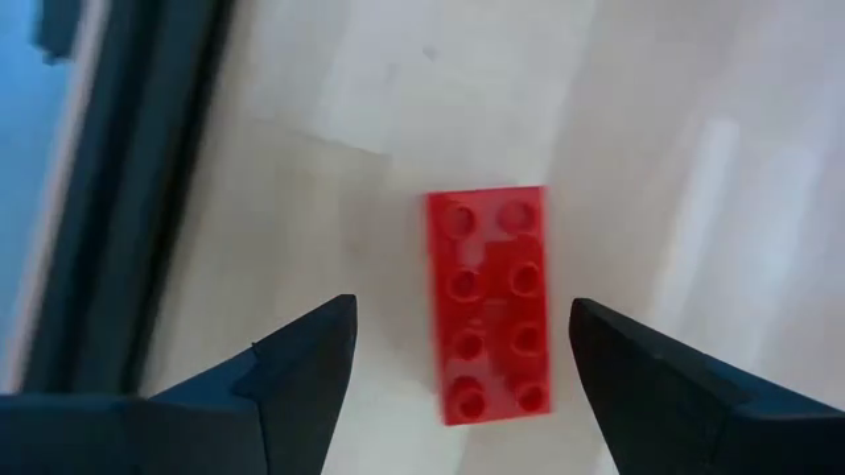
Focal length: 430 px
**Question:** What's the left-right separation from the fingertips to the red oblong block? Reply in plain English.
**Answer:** Around 0.7 centimetres to the right.

